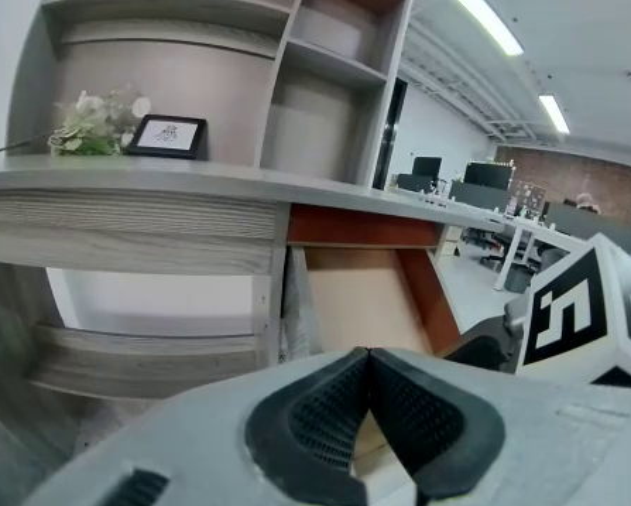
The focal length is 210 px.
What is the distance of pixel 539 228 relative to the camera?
1243 millimetres

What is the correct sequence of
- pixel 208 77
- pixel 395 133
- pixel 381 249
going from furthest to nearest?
pixel 395 133
pixel 208 77
pixel 381 249

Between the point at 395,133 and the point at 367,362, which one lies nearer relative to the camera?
the point at 367,362

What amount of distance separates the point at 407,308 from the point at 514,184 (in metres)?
2.443

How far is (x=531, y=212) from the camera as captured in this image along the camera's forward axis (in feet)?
4.862

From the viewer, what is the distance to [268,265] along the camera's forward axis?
20.3 centimetres

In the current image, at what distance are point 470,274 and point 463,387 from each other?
2.746 metres

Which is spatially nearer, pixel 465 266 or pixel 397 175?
pixel 465 266

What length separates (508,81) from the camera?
1.814m

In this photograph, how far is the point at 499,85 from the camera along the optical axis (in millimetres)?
2033

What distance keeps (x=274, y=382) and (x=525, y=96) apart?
464.2cm

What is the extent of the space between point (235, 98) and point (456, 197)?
2668 mm

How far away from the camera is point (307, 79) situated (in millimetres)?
471

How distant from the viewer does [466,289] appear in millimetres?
1761

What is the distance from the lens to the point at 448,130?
344.2 cm

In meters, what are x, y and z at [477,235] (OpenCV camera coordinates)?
(3.484, -0.372, 3.743)

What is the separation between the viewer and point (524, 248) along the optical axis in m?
2.231

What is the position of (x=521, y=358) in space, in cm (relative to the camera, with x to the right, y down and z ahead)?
(10.7, 6.1, 7.5)

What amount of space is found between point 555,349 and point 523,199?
103.06 inches

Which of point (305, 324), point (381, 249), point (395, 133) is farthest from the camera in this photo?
point (395, 133)

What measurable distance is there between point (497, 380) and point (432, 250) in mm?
247

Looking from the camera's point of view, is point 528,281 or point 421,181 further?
point 421,181

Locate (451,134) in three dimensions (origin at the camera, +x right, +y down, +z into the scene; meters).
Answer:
(2.731, -2.524, 3.492)
